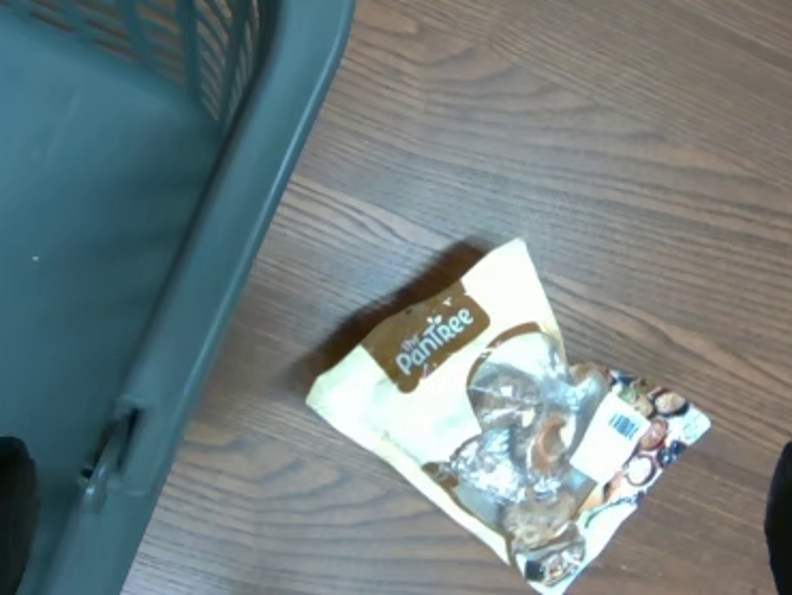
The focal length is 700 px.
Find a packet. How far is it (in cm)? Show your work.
Location: (534, 441)
Edges: (404, 313), (632, 513)
Size in pixels = √((632 - 404)² + (513 - 313)²) = 303 px
True size ≈ 19.6 cm
Distance = focal length · true size / size in pixels = 700 · 19.6 / 303 = 45.3 cm
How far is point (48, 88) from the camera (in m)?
0.40
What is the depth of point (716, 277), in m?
0.48
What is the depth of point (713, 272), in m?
0.48
